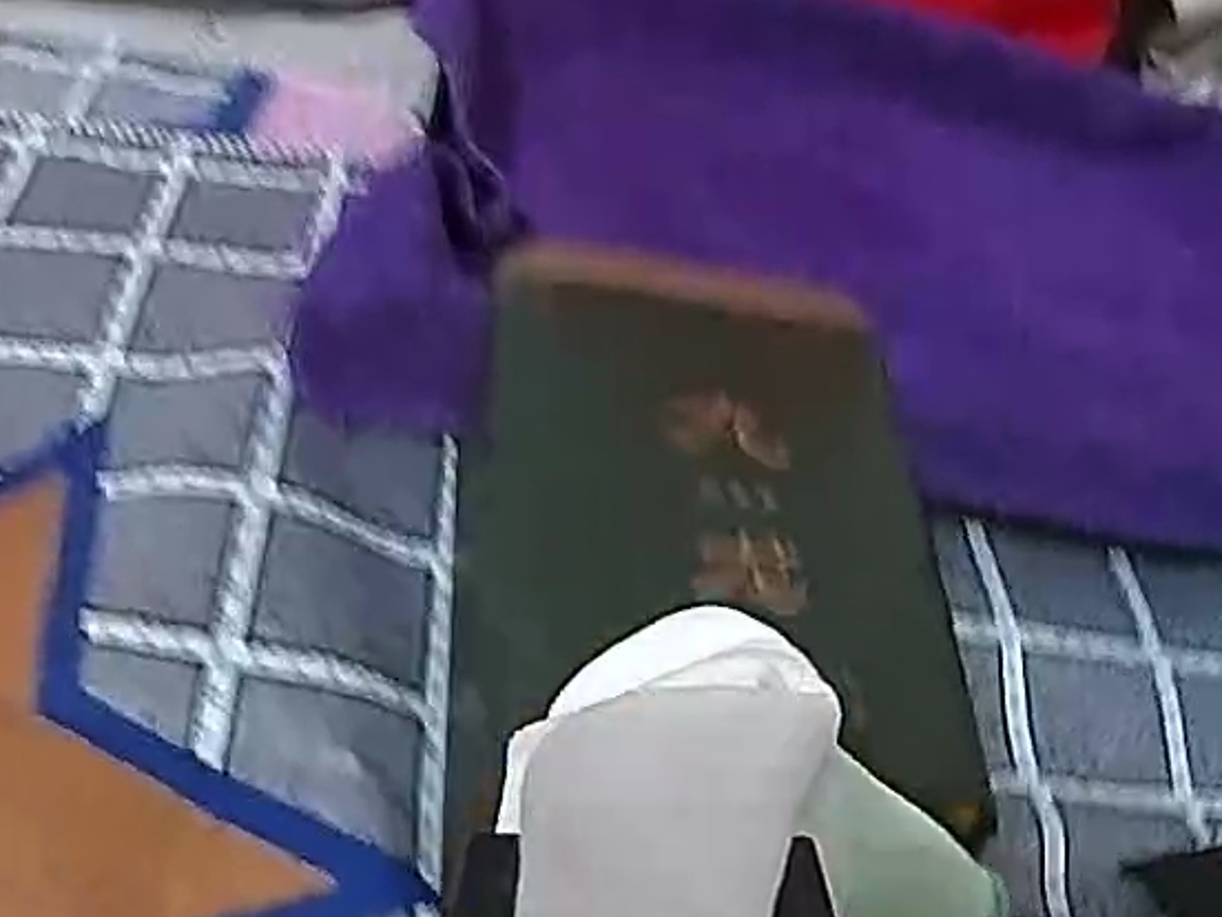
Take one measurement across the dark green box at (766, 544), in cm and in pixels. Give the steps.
Actual size ≈ 8.1 cm
Endpoints: (458, 543), (936, 545)
Size in pixels = sqrt((936 - 458)^2 + (545 - 543)^2) = 478 px
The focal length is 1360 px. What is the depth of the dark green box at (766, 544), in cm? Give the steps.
Depth = focal length * actual size / size in pixels = 1360 * 8.1 / 478 = 23.0 cm
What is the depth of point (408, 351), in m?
0.28
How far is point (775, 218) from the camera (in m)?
0.39
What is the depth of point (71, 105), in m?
0.34
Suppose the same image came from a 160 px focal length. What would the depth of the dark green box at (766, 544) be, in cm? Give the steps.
Depth = focal length * actual size / size in pixels = 160 * 8.1 / 478 = 2.7 cm
